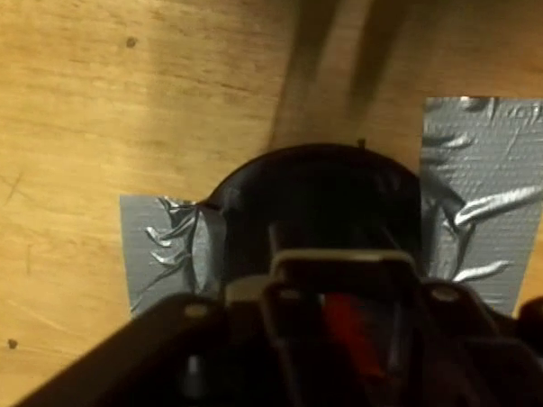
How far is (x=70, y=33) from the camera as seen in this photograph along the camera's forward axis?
0.765 feet

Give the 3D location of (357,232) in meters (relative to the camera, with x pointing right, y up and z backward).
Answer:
(0.029, -0.010, -0.236)

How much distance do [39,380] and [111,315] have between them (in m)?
0.065

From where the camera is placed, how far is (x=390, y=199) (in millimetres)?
252

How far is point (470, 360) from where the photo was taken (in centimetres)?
10.5

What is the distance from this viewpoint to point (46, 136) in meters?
0.258

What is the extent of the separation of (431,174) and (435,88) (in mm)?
36

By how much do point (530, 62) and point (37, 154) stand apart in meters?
0.189

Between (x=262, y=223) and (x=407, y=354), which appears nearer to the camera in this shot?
(x=407, y=354)

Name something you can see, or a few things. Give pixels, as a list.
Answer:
- pale elastic (341,254)

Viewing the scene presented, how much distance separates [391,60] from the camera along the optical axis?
9.33 inches

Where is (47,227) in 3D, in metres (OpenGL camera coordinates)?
(-0.099, -0.011, -0.283)

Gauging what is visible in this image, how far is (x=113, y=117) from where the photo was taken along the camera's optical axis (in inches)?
9.93

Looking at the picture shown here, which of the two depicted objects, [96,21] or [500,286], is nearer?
[96,21]

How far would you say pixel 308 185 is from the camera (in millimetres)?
246

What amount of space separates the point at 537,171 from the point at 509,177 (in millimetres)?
10

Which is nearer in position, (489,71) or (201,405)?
(201,405)

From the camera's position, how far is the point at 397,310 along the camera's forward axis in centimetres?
14.1
